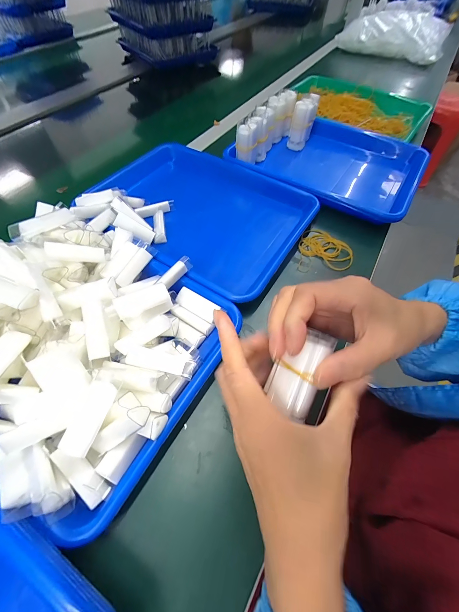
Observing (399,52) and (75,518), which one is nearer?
(75,518)

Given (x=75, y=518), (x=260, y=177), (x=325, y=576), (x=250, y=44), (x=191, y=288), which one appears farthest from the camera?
(x=250, y=44)

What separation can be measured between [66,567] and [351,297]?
10.92 inches

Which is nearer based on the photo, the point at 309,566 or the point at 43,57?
the point at 309,566

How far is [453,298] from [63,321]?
0.37 meters

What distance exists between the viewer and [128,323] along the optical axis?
264 millimetres

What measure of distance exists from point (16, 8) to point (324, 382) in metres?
1.46

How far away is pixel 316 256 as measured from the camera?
36.5 cm

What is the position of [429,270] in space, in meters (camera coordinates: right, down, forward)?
(1.406, -0.251, 1.715)

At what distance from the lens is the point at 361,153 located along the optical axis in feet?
1.66

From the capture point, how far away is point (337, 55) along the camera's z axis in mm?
867

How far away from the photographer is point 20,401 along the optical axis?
0.21 m

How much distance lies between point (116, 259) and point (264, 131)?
35.6cm

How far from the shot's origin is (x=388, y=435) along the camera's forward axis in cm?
32.4

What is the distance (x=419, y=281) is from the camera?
1757 millimetres

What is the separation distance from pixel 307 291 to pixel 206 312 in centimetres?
14.4

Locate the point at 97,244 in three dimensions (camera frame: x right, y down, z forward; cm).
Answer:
(-16.0, -7.4, 29.7)

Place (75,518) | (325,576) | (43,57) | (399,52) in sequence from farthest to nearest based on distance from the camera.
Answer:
1. (43,57)
2. (399,52)
3. (75,518)
4. (325,576)

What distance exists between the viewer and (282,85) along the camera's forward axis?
735mm

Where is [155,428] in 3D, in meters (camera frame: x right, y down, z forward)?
(-0.063, 0.105, 0.209)

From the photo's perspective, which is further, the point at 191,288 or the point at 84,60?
the point at 84,60

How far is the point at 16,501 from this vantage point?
0.18 m

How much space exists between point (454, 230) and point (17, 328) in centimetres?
210.8
